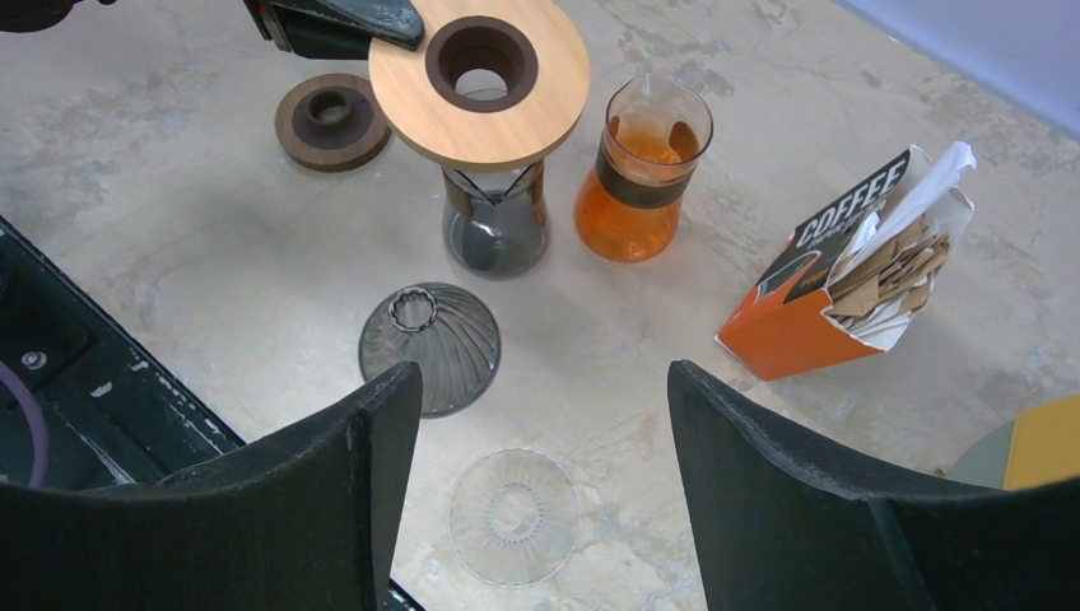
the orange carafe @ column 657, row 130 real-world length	0.14 m.
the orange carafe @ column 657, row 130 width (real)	0.06 m.
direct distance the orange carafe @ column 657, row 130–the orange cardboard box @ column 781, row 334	0.17 m.
